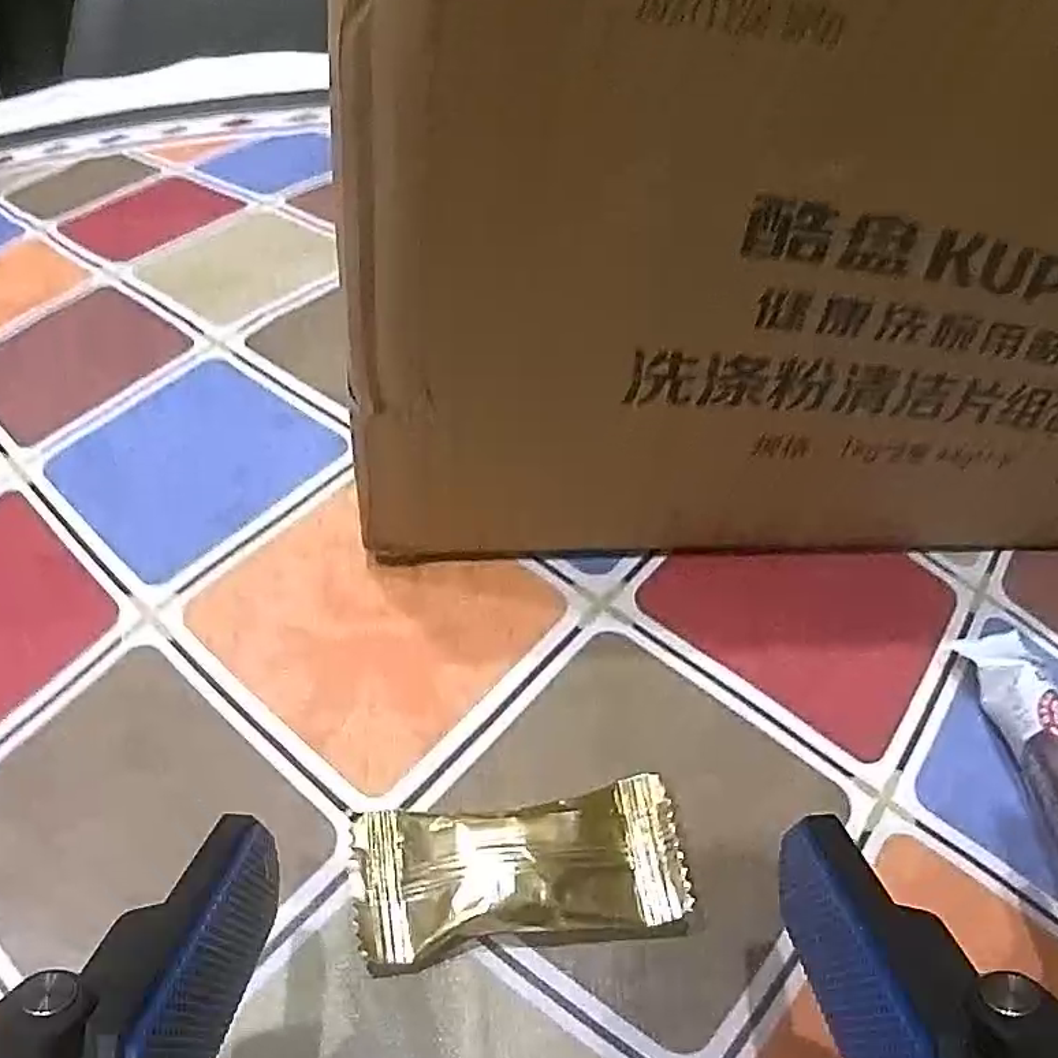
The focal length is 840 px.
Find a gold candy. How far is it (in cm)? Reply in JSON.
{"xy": [521, 886], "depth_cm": 14.2}
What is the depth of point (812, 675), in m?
0.183
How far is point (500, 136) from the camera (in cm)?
11.2
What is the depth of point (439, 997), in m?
0.134
